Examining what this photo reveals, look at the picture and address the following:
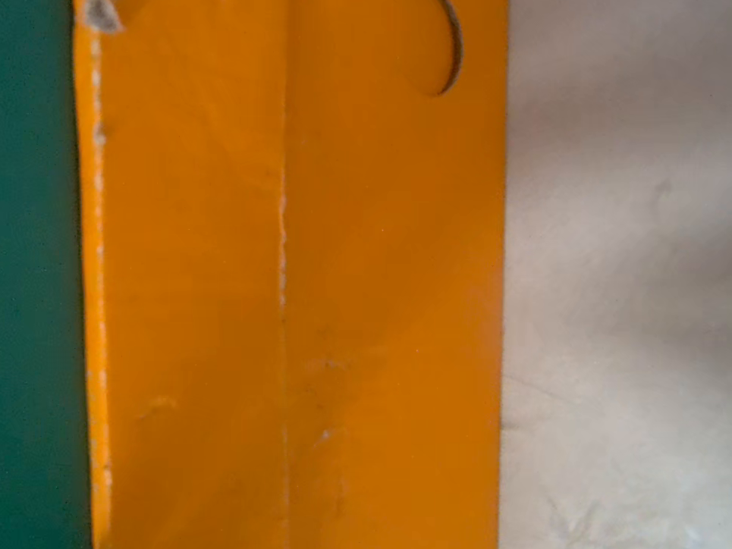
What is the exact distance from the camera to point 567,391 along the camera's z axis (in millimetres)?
150

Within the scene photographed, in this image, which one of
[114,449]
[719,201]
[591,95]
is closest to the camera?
[114,449]

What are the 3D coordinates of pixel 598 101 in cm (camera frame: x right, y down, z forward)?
(5.5, -3.9, 14.8)

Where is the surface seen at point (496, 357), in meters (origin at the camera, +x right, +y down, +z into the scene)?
(0.037, 0.024, 0.163)

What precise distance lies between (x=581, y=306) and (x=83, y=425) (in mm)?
125

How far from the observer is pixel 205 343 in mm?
86

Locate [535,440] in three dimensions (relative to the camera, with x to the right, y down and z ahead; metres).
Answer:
(0.047, 0.045, 0.156)

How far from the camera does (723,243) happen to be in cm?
12.8

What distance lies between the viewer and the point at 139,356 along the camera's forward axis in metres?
0.078

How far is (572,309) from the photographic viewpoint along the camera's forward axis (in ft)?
0.493

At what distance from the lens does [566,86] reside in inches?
6.08

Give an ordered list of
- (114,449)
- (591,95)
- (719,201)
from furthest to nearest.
(591,95)
(719,201)
(114,449)

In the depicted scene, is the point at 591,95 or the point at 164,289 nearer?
the point at 164,289

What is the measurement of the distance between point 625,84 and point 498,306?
0.059m

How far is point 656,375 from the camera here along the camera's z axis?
0.136 m

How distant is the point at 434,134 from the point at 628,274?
0.190ft

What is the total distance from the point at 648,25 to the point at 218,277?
11.6cm

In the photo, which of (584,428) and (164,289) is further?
(584,428)

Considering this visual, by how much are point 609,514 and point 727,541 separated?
2.3cm

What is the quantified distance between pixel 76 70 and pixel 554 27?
0.126 m

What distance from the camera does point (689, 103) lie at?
0.441ft

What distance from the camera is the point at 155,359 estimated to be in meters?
0.080

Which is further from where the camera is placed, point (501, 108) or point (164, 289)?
point (501, 108)
